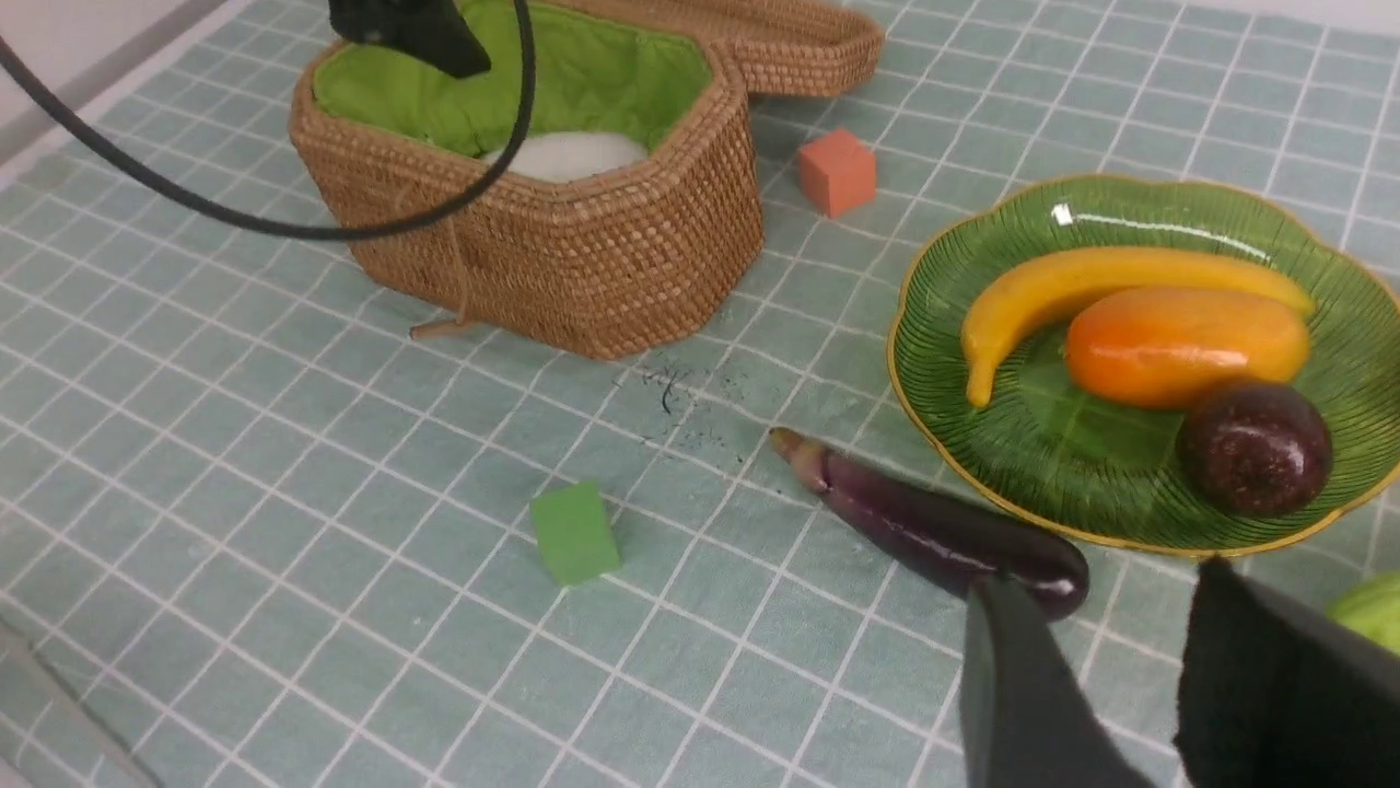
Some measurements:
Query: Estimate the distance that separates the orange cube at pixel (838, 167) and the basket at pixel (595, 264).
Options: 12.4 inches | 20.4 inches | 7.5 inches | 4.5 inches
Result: 7.5 inches
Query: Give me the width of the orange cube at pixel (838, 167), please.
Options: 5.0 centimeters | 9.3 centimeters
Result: 5.0 centimeters
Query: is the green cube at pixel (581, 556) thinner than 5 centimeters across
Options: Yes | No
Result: Yes
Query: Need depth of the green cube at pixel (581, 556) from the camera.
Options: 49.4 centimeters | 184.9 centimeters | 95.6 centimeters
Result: 49.4 centimeters
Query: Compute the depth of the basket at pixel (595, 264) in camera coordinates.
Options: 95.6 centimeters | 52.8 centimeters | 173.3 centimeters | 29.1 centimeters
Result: 52.8 centimeters
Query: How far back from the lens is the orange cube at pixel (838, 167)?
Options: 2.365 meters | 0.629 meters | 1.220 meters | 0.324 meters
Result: 0.629 meters
